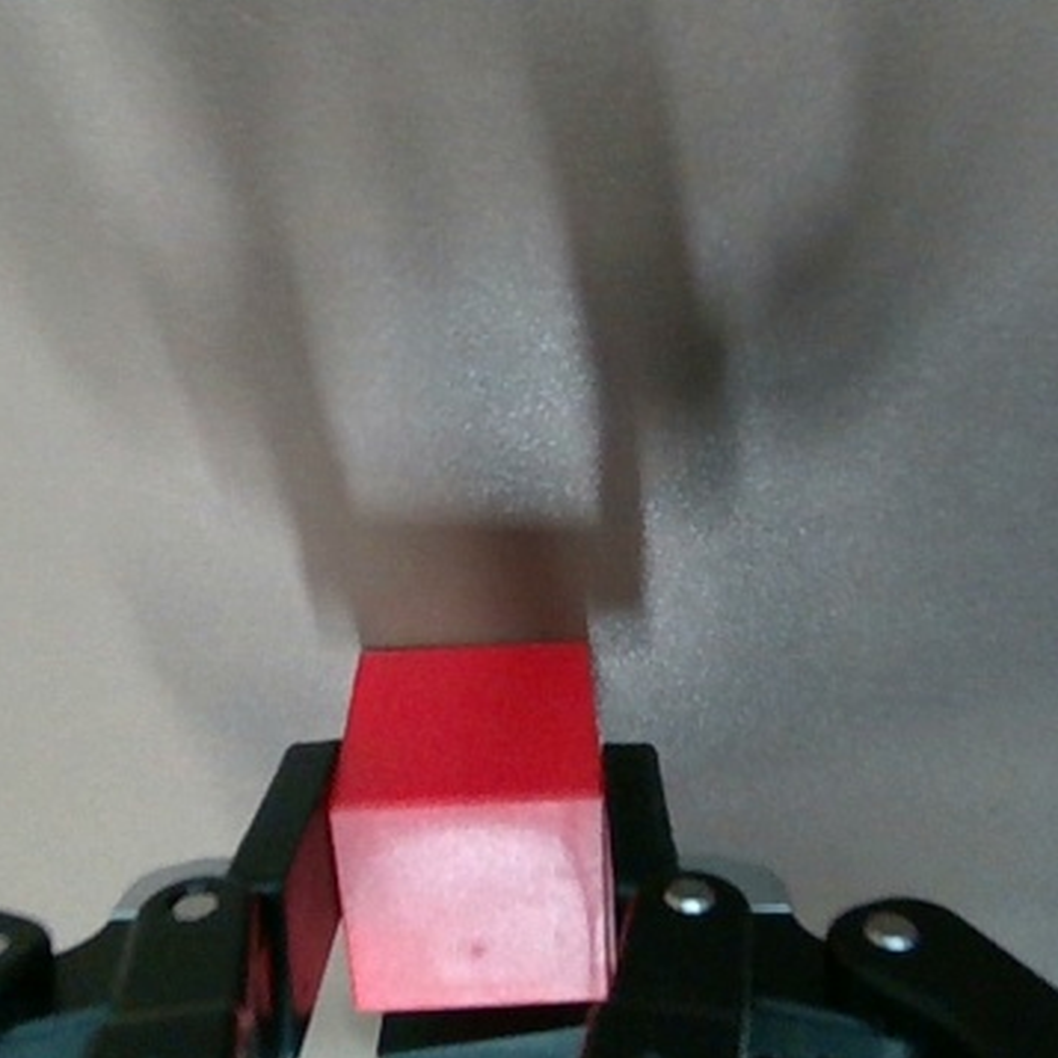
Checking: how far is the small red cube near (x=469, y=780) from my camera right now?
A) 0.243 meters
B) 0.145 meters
B
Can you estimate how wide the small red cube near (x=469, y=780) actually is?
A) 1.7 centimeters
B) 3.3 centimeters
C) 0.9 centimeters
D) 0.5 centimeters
B
